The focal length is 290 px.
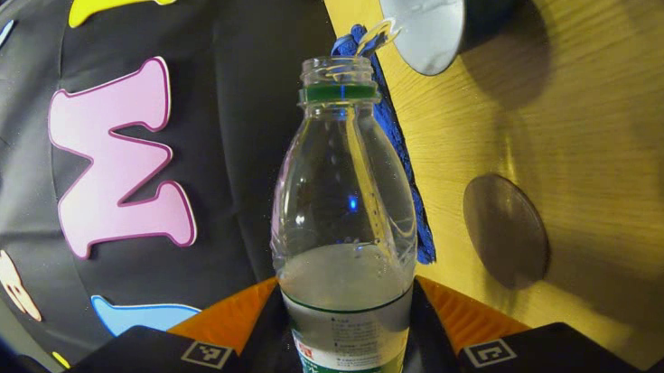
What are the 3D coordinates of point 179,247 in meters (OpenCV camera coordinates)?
(-0.238, 0.117, 0.407)

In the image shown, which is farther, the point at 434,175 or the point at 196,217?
the point at 196,217

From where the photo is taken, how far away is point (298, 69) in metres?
0.460

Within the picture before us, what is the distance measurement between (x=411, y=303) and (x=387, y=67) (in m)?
0.248

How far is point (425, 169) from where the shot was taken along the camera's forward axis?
257mm

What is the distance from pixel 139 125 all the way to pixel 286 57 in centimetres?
28.6

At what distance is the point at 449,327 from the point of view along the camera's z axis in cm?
8.7

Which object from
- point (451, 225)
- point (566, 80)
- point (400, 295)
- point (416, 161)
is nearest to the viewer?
point (566, 80)

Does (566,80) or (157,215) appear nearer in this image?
(566,80)

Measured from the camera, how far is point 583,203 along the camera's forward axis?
0.258ft

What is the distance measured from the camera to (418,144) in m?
0.259

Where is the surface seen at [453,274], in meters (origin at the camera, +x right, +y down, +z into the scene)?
(0.119, 0.104, 0.267)

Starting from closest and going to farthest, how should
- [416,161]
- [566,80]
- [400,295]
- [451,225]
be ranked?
[566,80] < [400,295] < [451,225] < [416,161]

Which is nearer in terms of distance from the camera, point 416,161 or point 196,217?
point 416,161

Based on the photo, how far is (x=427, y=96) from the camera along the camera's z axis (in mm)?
198

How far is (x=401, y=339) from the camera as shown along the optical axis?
113 millimetres

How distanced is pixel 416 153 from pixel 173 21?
50.6 centimetres

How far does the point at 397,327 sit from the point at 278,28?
0.535 meters

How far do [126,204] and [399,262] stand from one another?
0.455 meters

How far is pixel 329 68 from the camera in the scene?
0.091 m

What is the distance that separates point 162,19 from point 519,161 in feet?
1.977

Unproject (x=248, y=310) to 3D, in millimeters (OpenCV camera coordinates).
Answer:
(-34, 59, 108)

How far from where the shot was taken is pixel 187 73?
41.5cm
